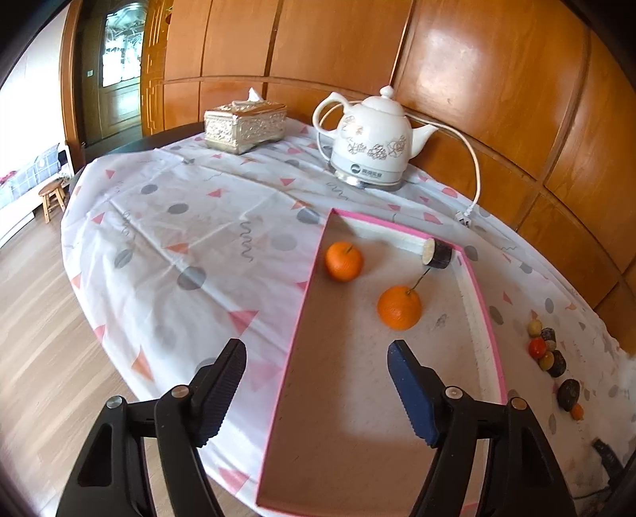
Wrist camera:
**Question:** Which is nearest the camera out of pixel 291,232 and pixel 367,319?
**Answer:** pixel 367,319

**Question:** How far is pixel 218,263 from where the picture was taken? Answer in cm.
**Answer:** about 23.3 centimetres

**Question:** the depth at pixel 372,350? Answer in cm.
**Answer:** about 19.4 centimetres

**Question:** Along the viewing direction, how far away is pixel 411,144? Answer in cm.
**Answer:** about 37.4 centimetres

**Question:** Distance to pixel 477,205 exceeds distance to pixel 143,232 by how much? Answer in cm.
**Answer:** about 20.0 centimetres

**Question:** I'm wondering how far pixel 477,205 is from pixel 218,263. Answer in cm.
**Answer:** about 52.7 centimetres

